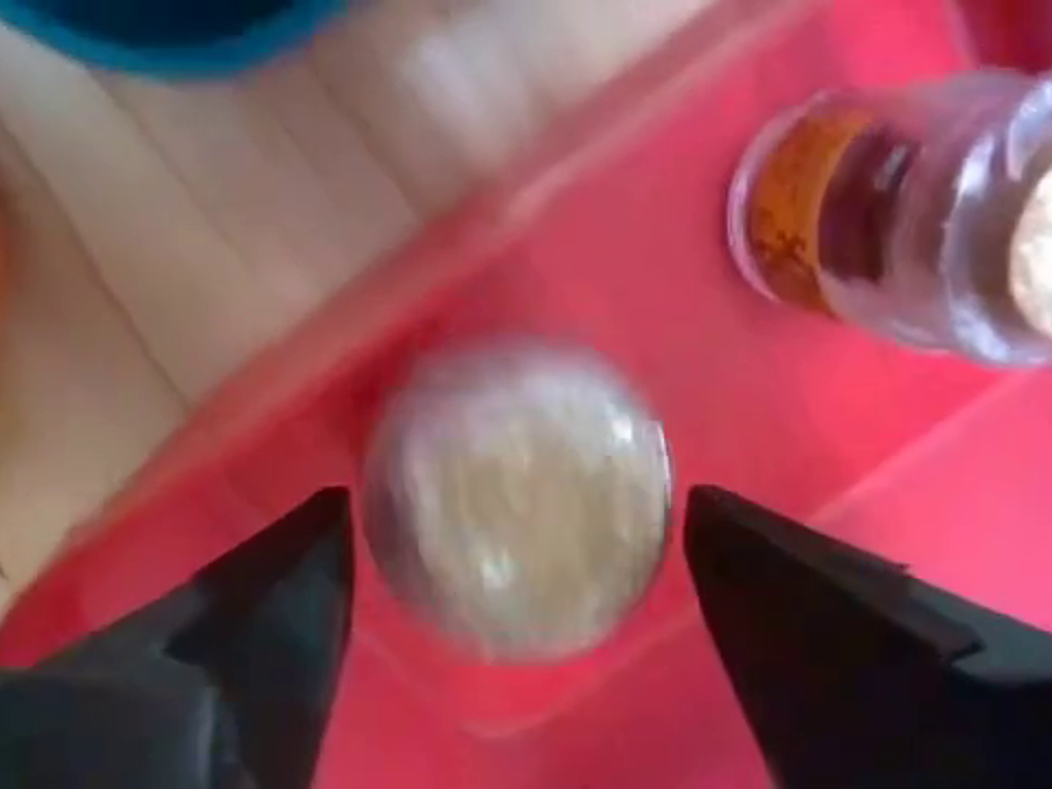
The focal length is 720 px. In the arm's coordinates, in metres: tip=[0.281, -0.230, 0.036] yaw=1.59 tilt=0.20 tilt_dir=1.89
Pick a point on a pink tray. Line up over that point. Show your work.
Pink tray: at (972, 470)
Where the gripper would land: (532, 519)
Gap right in the picture ~ 0.116 m
Gap up in the picture ~ -0.014 m (measured in the arm's xy plane; from this camera angle, the point appears above the landing spot)
Picture right, in the arm's axes = (cos(yaw), sin(yaw)) = (cos(1.59), sin(1.59)) = (-0.019, 1.000)
Picture up, in the arm's axes = (-sin(yaw), cos(yaw)) = (-1.000, -0.019)
Move = gap right * picture right + gap up * picture up = 0.116 * (-0.019, 1.000) + (-0.014) * (-1.000, -0.019) = (0.012, 0.116) m
Goal = tip + move = (0.281, -0.230) + (0.012, 0.116) = (0.293, -0.114) m
Length of the move = sqrt(0.012**2 + 0.116**2) = 0.117 m
Already lined up (within 0.02 m)? 0.117 >= 0.02, so no
